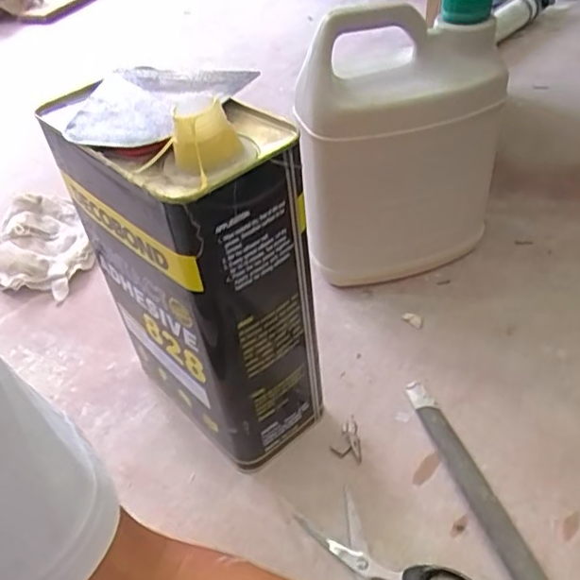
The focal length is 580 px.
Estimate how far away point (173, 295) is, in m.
0.367
